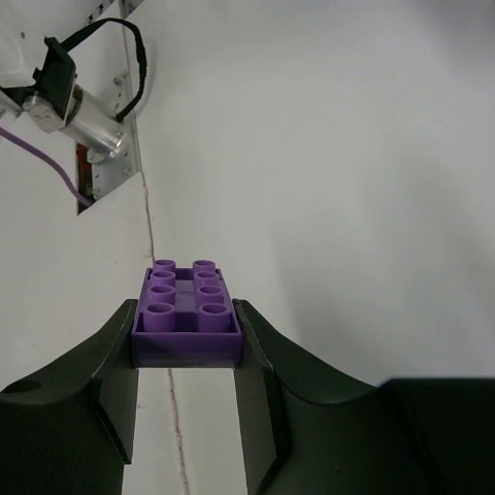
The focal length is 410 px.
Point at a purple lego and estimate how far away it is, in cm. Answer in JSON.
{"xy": [185, 320], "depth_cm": 12.5}
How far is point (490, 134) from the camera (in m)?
0.290
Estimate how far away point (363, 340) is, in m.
0.303
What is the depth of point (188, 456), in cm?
36.6
